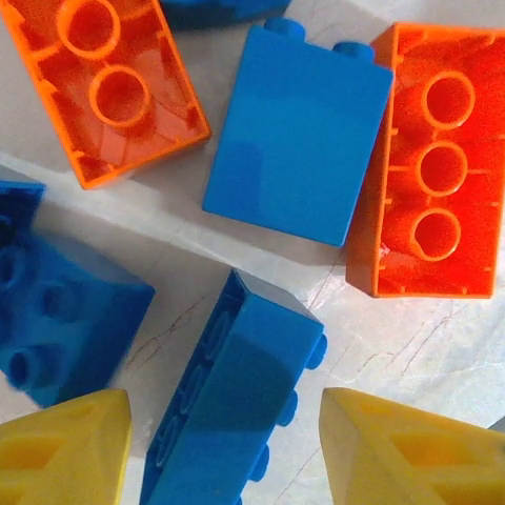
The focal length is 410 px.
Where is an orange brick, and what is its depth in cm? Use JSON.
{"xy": [424, 231], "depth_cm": 10.8}
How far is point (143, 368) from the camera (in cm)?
12.2
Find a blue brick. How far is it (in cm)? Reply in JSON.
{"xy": [261, 337], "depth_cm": 8.9}
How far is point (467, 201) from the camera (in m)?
0.10
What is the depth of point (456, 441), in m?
0.07
